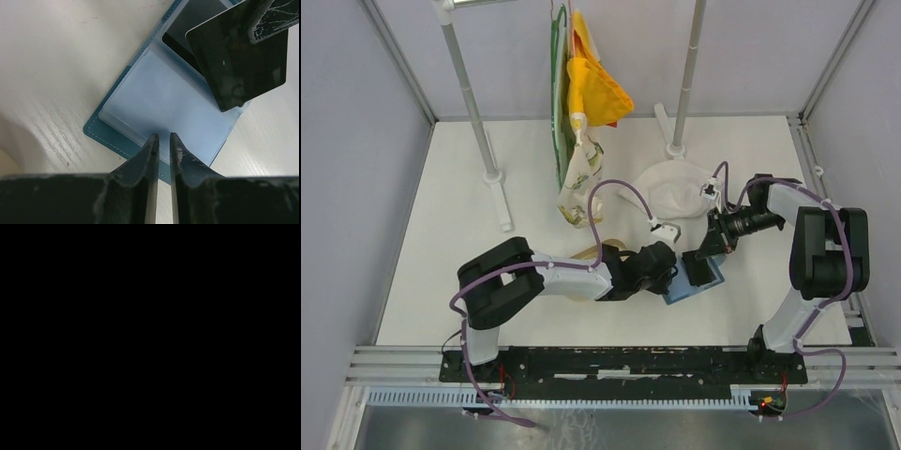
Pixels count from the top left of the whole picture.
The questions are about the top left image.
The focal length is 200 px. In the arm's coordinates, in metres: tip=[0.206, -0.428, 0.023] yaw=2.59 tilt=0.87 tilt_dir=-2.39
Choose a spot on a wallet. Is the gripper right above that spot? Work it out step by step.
Wallet: at (171, 107)
Where the gripper would land: (162, 137)
Gap right in the image: about 0.007 m
Gap up in the image: about 0.022 m
Image right, in the arm's axes = (cos(yaw), sin(yaw)) = (cos(2.59), sin(2.59)) = (-0.852, 0.524)
Image up, in the arm's axes = (-sin(yaw), cos(yaw)) = (-0.524, -0.852)
Move = gap right * image right + gap up * image up = 0.007 * (-0.852, 0.524) + 0.022 * (-0.524, -0.852) = (-0.017, -0.015) m
New position = tip + move = (0.206, -0.428) + (-0.017, -0.015) = (0.189, -0.443) m
Length of the move = sqrt((-0.017)^2 + (-0.015)^2) = 0.023 m
Lined up (within 0.02 m)? 0.023 >= 0.02, so no
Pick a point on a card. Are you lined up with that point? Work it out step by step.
Card: at (241, 61)
Where the gripper would land: (162, 137)
Gap right in the image: about 0.041 m
Gap up in the image: about 0.051 m
Image right, in the arm's axes = (cos(yaw), sin(yaw)) = (cos(2.59), sin(2.59)) = (-0.852, 0.524)
Image up, in the arm's axes = (-sin(yaw), cos(yaw)) = (-0.524, -0.852)
Move = gap right * image right + gap up * image up = 0.041 * (-0.852, 0.524) + 0.051 * (-0.524, -0.852) = (-0.062, -0.022) m
New position = tip + move = (0.206, -0.428) + (-0.062, -0.022) = (0.144, -0.450) m
Length of the move = sqrt((-0.062)^2 + (-0.022)^2) = 0.066 m
Lined up (within 0.02 m)? 0.066 >= 0.02, so no
